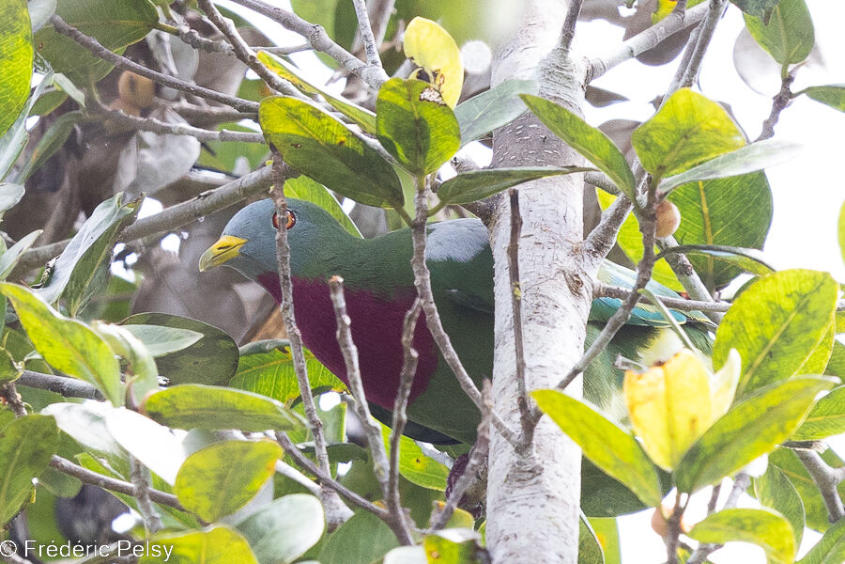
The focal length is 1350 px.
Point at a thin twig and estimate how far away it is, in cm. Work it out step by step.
Location: (292, 317)
Edge pixels: (275, 153), (326, 472)
Apparent size = √((326 − 275)² + (472 − 153)²) = 323 px
Actual size ≈ 14.6 cm
Depth = focal length × actual size ÷ apparent size = 1350 × 14.6 ÷ 323 = 61.0 cm
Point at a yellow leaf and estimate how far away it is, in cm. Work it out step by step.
Location: (669, 406)
Edge pixels: (658, 464), (684, 349)
Apparent size = √((684 − 658)² + (464 − 349)²) = 118 px
Actual size ≈ 4.3 cm
Depth = focal length × actual size ÷ apparent size = 1350 × 4.3 ÷ 118 = 49.2 cm
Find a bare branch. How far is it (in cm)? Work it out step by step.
Location: (364, 414)
Edge pixels: (330, 278), (404, 543)
Apparent size = √((404 − 330)² + (543 − 278)²) = 275 px
Actual size ≈ 10.8 cm
Depth = focal length × actual size ÷ apparent size = 1350 × 10.8 ÷ 275 = 53.0 cm
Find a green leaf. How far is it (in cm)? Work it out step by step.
Location: (219, 410)
Edge pixels: (144, 402), (301, 421)
Apparent size = √((301 − 144)² + (421 − 402)²) = 158 px
Actual size ≈ 6.2 cm
Depth = focal length × actual size ÷ apparent size = 1350 × 6.2 ÷ 158 = 53.0 cm
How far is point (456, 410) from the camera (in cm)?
92.2
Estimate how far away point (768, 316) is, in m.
0.542
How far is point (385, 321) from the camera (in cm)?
91.6
